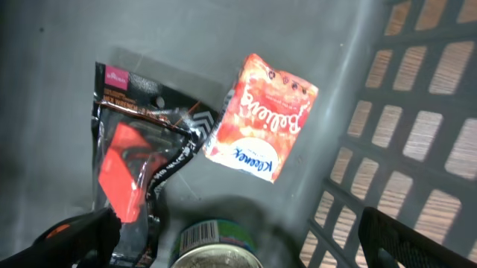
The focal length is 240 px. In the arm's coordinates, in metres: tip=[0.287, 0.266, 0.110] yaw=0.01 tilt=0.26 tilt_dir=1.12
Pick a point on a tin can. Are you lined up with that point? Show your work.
Tin can: pixel (214, 244)
Spot straight below the gripper: (225, 163)
Gap right in the picture ~ -0.009 m
Gap up in the picture ~ -0.061 m
Picture right, in the arm's axes = (cos(yaw), sin(yaw)) = (cos(0.01), sin(0.01)) = (1.000, 0.010)
Picture up, in the arm's axes = (-sin(yaw), cos(yaw)) = (-0.010, 1.000)
Move = gap right * picture right + gap up * picture up = -0.009 * (1.000, 0.010) + (-0.061) * (-0.010, 1.000) = (-0.008, -0.061) m
New position = tip + move = (0.287, 0.266) + (-0.008, -0.061) = (0.279, 0.205) m
Length of the move = sqrt((-0.008)**2 + (-0.061)**2) = 0.062 m
Lined up (within 0.02 m)? 0.062 >= 0.02, so no
